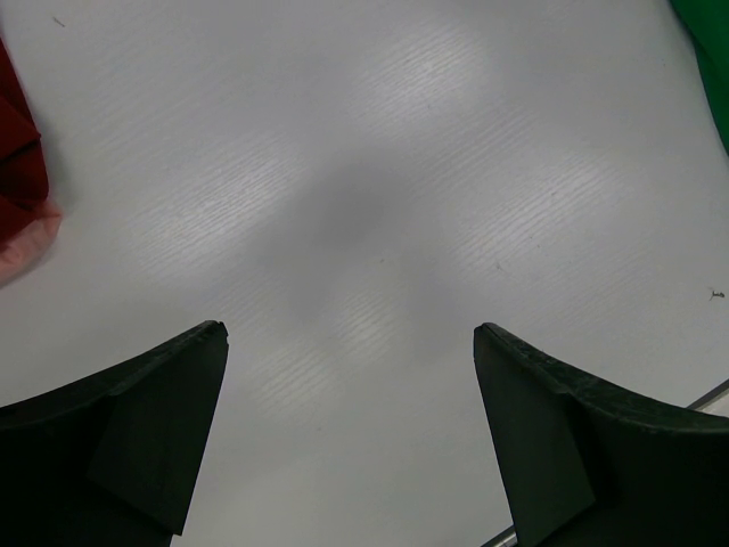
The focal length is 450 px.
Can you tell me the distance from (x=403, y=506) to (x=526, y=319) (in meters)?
0.167

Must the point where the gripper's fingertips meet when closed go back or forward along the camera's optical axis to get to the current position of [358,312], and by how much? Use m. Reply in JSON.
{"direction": "forward", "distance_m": 0.151}

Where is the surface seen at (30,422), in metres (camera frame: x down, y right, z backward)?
(0.022, -0.053, -0.069)

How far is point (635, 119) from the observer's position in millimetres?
304

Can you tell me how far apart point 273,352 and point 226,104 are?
0.158 meters

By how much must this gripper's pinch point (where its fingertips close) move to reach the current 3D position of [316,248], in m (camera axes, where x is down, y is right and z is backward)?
(-0.036, -0.028, -0.139)

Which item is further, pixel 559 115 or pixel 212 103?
pixel 559 115

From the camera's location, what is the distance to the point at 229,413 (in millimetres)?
300

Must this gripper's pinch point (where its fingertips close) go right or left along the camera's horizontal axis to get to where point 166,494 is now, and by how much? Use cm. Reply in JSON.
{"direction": "left", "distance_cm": 4.3}

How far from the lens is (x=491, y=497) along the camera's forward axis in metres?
0.343

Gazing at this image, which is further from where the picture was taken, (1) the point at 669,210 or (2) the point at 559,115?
(1) the point at 669,210

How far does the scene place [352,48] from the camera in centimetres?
27.0

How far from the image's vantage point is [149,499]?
98 millimetres

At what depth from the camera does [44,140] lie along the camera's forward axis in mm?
255

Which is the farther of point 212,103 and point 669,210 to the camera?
point 669,210

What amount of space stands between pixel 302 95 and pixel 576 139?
18.5 centimetres

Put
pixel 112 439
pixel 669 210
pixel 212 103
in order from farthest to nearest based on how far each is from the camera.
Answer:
pixel 669 210, pixel 212 103, pixel 112 439

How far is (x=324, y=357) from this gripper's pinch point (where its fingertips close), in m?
0.159

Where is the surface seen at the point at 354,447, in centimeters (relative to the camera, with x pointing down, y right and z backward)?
(11.9, -0.9, -31.8)

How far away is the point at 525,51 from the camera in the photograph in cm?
28.5

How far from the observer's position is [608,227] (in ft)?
1.035

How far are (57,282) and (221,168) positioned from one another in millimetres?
122

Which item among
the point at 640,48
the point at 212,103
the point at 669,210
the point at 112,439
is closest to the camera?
the point at 112,439

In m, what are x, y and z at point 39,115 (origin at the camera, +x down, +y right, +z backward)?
(-0.094, -0.188, -0.253)

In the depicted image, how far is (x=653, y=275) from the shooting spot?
32.7cm

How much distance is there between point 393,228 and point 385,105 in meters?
0.077

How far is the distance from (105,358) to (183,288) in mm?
68
